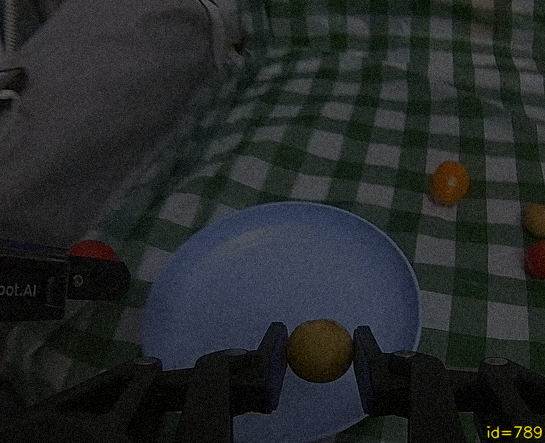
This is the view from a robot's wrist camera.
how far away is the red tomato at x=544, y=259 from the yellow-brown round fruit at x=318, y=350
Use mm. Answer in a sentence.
The estimated distance from the red tomato at x=544, y=259 to the yellow-brown round fruit at x=318, y=350 is 237 millimetres.
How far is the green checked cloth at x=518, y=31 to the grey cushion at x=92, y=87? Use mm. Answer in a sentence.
distance from the green checked cloth at x=518, y=31 to the grey cushion at x=92, y=87 is roughly 548 millimetres
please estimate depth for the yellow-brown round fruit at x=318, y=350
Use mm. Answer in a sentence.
Measured from the camera, the yellow-brown round fruit at x=318, y=350 is 126 millimetres away.
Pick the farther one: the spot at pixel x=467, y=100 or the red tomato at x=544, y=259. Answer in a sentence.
Between the spot at pixel x=467, y=100 and the red tomato at x=544, y=259, the more distant from the lens is the spot at pixel x=467, y=100.
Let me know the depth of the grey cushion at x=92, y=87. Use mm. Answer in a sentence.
Seen from the camera, the grey cushion at x=92, y=87 lies at a depth of 374 millimetres.
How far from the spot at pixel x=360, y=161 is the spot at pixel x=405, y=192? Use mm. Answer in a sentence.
The segment joining the spot at pixel x=405, y=192 and the spot at pixel x=360, y=161 has a length of 60 millimetres.
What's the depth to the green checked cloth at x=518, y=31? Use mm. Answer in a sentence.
Along the camera's viewing axis, the green checked cloth at x=518, y=31 is 466 millimetres out.
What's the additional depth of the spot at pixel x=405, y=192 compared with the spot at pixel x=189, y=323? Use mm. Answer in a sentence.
The spot at pixel x=405, y=192 sits deeper in the scene than the spot at pixel x=189, y=323, by 65 millimetres.
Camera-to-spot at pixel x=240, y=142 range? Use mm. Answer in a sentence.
By my estimate, the spot at pixel x=240, y=142 is 436 millimetres from the camera.
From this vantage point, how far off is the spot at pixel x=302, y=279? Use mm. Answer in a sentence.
The range from the camera to the spot at pixel x=302, y=279 is 313 millimetres.
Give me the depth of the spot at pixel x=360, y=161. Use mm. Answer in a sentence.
The spot at pixel x=360, y=161 has a depth from the camera of 402 millimetres.
